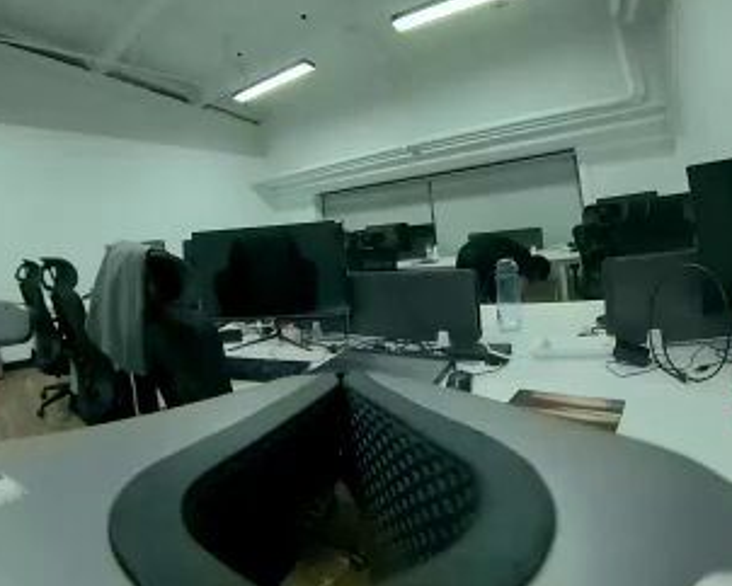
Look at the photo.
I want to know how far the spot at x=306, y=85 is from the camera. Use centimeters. 437.1 centimeters
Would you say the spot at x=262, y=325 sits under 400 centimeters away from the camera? Yes
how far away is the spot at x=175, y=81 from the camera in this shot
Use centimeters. 384.4 centimeters
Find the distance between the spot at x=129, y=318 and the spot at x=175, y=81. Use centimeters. 452.8 centimeters
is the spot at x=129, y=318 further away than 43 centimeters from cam Yes
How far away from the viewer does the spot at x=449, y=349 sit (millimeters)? 1131 millimeters
